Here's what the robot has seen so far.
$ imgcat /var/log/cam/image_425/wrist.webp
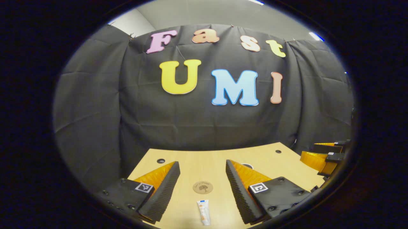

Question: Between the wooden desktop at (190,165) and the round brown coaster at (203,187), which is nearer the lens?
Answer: the round brown coaster

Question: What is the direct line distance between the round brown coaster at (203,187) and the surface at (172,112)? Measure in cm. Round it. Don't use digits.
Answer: sixty-eight centimetres

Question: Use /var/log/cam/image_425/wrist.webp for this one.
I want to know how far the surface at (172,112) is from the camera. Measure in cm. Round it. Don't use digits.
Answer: eighty-three centimetres

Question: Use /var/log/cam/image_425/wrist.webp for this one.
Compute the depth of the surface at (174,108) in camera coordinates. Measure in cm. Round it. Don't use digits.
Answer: eighty-three centimetres

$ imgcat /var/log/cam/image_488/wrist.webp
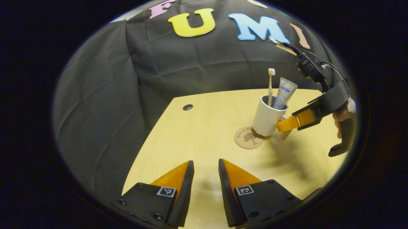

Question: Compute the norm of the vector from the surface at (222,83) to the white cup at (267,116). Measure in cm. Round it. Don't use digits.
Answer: fifty-five centimetres

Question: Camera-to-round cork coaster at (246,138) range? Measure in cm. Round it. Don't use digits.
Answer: twenty-eight centimetres

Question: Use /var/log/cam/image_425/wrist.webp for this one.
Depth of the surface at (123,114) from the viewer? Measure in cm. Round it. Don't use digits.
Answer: eighty centimetres

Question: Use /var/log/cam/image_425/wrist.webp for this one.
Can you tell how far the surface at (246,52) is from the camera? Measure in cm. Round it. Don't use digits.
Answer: seventy-seven centimetres

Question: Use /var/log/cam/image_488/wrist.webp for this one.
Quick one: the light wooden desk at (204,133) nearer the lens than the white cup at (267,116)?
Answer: no

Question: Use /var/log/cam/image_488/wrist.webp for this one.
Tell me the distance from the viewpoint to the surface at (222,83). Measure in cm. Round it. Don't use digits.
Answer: seventy centimetres

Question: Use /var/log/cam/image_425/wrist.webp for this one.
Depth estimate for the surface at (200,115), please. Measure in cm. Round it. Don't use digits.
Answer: eighty-four centimetres

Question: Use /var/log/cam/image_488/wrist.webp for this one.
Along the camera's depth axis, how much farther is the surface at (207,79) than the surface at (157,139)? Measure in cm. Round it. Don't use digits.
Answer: thirty-five centimetres

